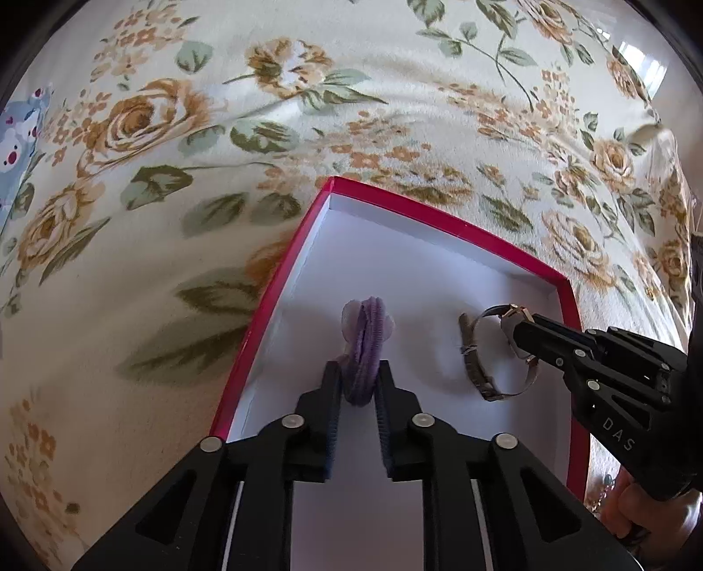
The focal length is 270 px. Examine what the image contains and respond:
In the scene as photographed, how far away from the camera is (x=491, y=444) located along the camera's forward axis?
0.064m

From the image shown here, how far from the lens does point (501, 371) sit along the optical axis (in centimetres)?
15.0

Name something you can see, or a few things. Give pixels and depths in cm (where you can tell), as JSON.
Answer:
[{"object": "watch", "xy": [491, 351], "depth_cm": 15.6}, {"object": "purple hair tie", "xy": [367, 333]}, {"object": "red box", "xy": [444, 222], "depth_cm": 17.4}]

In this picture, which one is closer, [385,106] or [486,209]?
[486,209]

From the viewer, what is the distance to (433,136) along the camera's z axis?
10.30 inches

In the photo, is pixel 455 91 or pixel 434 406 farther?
pixel 455 91

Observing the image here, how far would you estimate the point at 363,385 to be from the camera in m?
0.108

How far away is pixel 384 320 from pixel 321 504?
0.091 metres

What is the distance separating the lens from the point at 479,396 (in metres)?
0.140

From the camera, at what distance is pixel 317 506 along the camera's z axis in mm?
97

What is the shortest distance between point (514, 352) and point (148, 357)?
0.224m

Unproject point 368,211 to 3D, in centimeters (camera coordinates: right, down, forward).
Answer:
(0.9, -6.0, 17.7)

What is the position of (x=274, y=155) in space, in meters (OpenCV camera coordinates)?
(-0.075, -0.134, 0.215)

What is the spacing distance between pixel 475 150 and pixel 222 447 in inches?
13.86

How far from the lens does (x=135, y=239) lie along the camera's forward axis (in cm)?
14.9

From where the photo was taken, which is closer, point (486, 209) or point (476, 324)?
point (476, 324)

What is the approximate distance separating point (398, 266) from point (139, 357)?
0.547 ft

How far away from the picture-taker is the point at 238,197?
183mm
